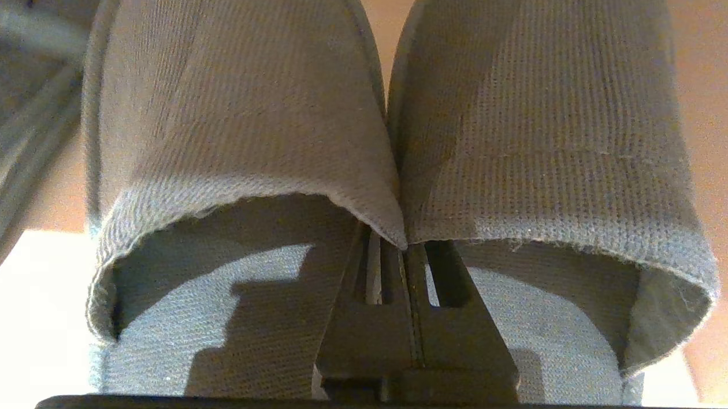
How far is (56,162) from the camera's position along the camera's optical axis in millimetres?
211

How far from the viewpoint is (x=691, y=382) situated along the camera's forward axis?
275 mm

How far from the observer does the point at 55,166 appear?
0.689ft

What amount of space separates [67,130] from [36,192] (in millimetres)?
41

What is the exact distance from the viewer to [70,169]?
0.215m

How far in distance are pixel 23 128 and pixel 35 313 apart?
97 millimetres

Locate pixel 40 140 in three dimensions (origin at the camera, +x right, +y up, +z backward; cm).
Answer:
(-17.7, 3.5, -20.4)

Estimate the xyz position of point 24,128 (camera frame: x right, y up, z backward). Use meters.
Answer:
(-0.180, 0.040, -0.198)

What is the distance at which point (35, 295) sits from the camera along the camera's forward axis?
185mm

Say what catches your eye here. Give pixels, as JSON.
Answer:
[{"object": "slippers", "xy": [241, 129]}]

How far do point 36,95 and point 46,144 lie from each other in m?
0.026

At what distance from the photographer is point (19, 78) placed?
201 millimetres

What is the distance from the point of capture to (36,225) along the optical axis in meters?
0.198

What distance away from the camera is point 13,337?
6.90 inches

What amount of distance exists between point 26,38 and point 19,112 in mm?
42
